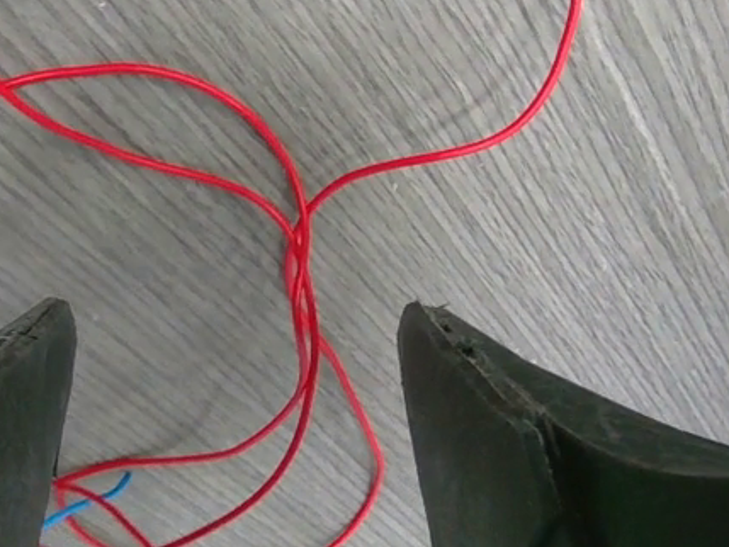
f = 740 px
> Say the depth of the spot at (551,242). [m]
Approximately 0.191 metres.
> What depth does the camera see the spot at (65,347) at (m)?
Approximately 0.132 metres.
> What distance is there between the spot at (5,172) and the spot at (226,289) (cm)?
Approximately 5.6 centimetres.
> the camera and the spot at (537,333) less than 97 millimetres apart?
No.
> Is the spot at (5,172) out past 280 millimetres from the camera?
No.
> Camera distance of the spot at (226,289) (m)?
Approximately 0.171 metres.
